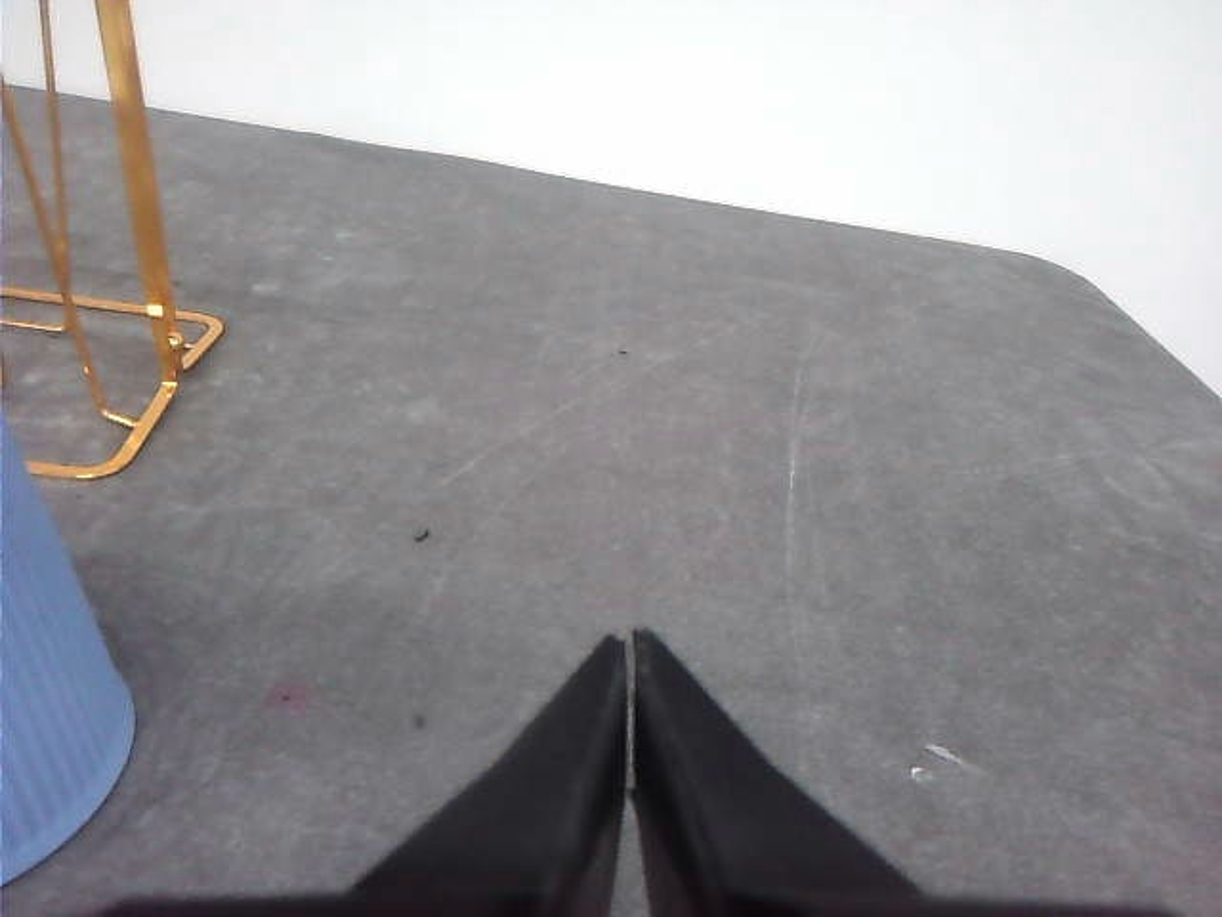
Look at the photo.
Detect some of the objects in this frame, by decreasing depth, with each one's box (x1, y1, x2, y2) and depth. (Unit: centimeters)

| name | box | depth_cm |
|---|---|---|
| gold metal stand | [0, 0, 223, 480] | 35.2 |
| blue plastic bin | [0, 416, 136, 883] | 19.7 |

